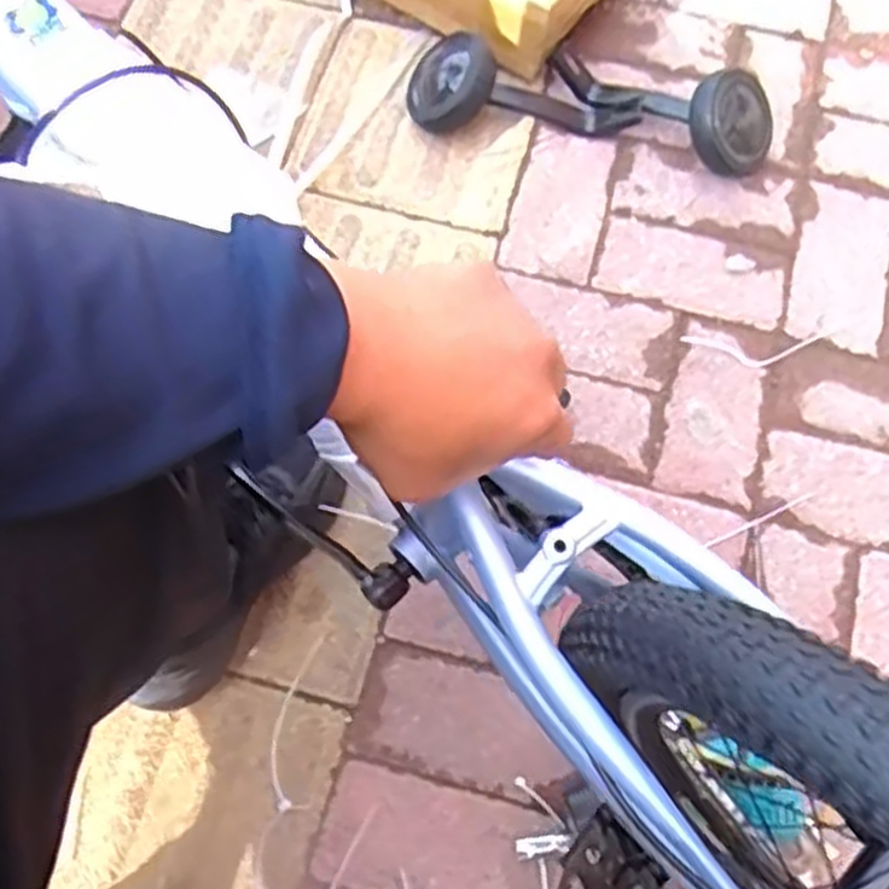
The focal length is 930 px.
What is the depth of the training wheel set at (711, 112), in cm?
99.2
